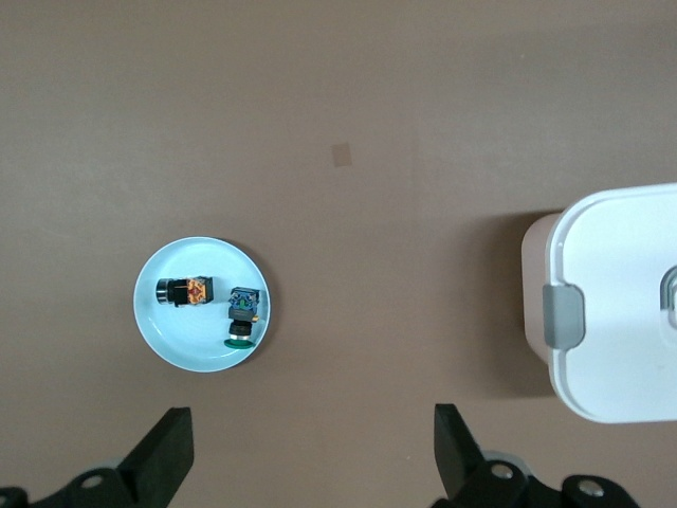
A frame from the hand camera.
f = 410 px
(1) Give an estimate of the distance between the spot at x=444, y=277 and the spot at x=552, y=455.
(a) 0.297 meters
(b) 0.135 meters
(c) 0.200 meters
Solution: a
(2) How much distance lies between the spot at x=48, y=429 and the spot at x=180, y=303, point to point?
(a) 0.565 meters
(b) 0.294 meters
Solution: b
(3) Give me the range from the camera to the spot at x=592, y=433.
(a) 1.241 meters
(b) 0.566 meters
Solution: b
(4) At what distance from the camera does the spot at x=552, y=455 appear?
(a) 0.351 meters
(b) 0.572 meters
Solution: b
(5) How much distance separates the camera from the spot at x=180, y=303?
(a) 0.537 meters
(b) 0.784 meters
Solution: a
(6) How far into the scene is the spot at x=359, y=269, counting from the camera?
(a) 1.187 meters
(b) 0.556 meters
Solution: b
(7) What's the range from the camera to the spot at x=552, y=471?
(a) 0.574 meters
(b) 0.269 meters
Solution: a
